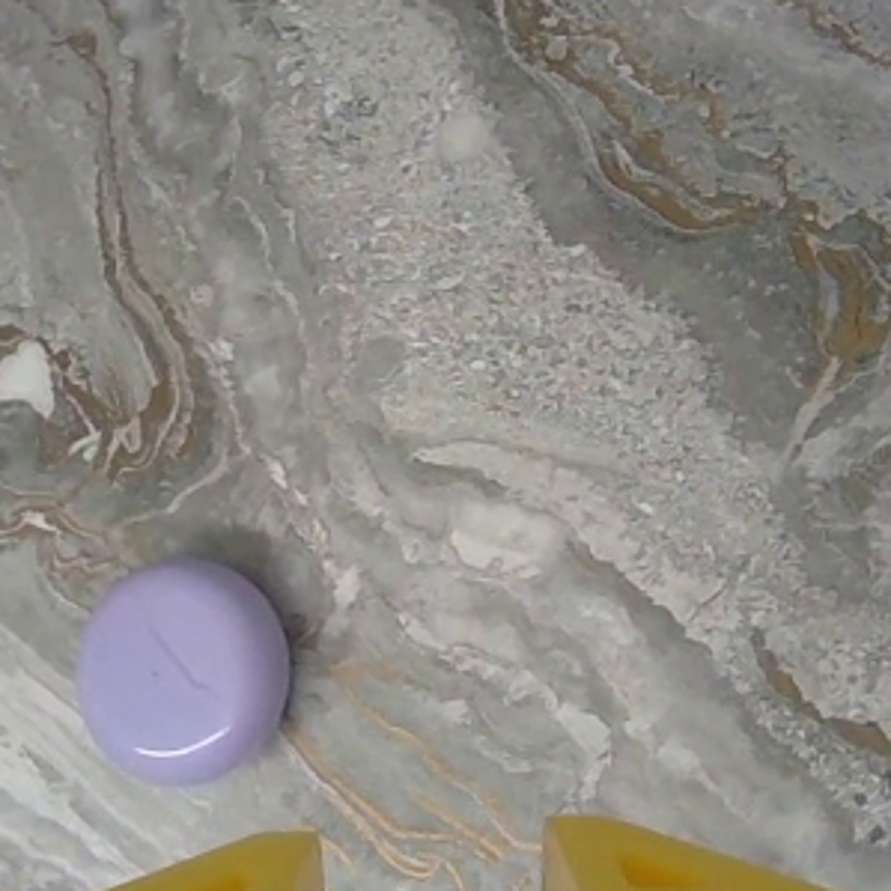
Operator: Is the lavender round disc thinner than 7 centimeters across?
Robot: Yep.
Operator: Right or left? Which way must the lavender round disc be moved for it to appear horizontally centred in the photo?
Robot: Right.
